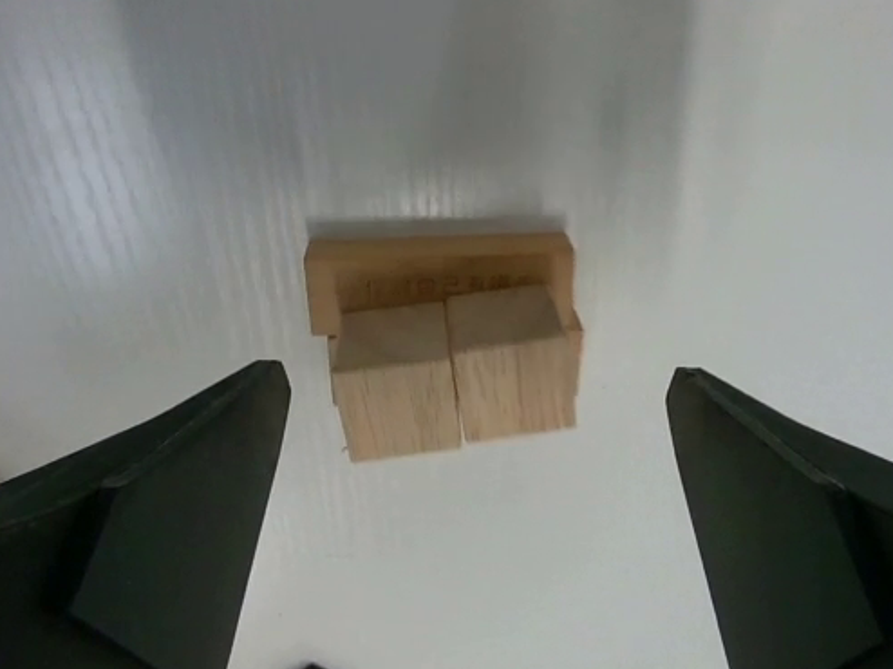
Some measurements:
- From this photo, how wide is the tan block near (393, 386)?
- About 2.9 cm, judging by the image.
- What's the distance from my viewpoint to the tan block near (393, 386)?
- Around 17.7 cm.
